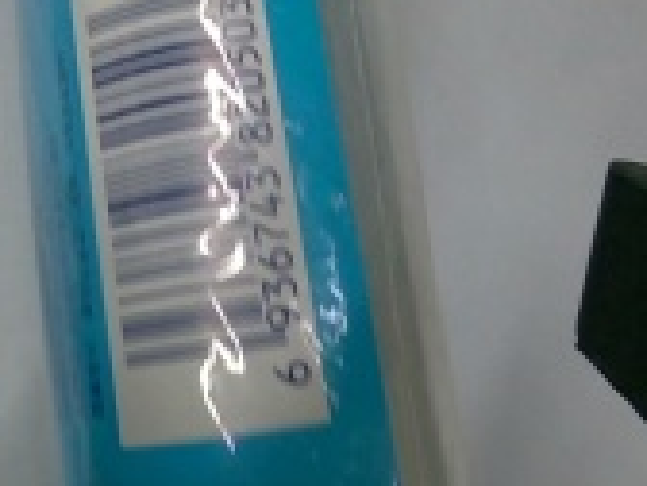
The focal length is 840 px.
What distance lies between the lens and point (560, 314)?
167 mm

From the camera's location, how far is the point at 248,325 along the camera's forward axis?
99 millimetres

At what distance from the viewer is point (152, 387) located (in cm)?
9.9

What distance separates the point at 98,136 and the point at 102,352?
2.7 centimetres

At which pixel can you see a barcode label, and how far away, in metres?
[206, 198], 0.101 metres

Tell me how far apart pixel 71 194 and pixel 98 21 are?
2.3cm

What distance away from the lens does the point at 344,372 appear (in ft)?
0.329

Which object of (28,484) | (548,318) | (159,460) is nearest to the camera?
(159,460)

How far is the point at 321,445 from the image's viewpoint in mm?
98

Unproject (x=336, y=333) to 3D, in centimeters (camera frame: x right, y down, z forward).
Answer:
(0.1, 1.1, 10.1)

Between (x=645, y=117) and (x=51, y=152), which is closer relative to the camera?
(x=51, y=152)

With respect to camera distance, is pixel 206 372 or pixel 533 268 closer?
pixel 206 372

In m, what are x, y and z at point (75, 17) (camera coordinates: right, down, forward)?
(-0.033, -0.030, 0.106)

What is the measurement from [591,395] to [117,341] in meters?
0.100

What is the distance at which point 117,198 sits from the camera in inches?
4.01

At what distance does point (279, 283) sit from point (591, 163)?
0.096m

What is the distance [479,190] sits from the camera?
0.552ft

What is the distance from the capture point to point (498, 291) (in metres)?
0.165
